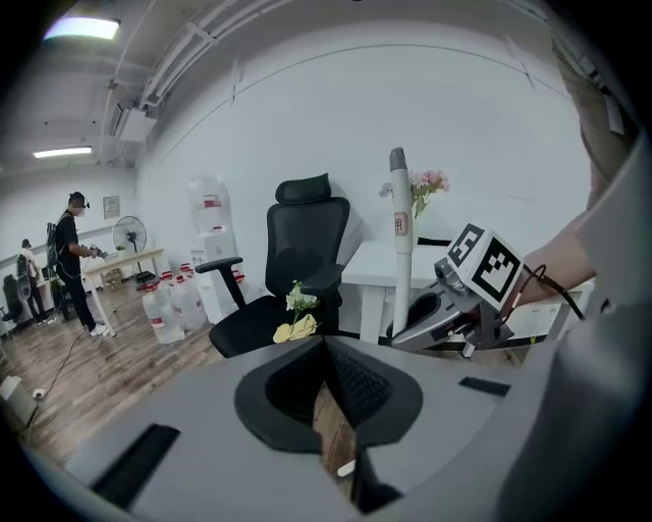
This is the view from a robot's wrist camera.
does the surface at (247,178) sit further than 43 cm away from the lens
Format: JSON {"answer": true}
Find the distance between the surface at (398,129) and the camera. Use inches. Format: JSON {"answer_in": 25.5}
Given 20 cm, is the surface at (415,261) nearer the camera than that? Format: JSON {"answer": false}
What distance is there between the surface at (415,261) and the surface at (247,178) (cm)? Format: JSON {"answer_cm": 126.3}
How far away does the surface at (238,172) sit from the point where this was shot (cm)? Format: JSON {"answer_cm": 106.3}
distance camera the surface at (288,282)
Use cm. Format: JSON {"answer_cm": 88.3}
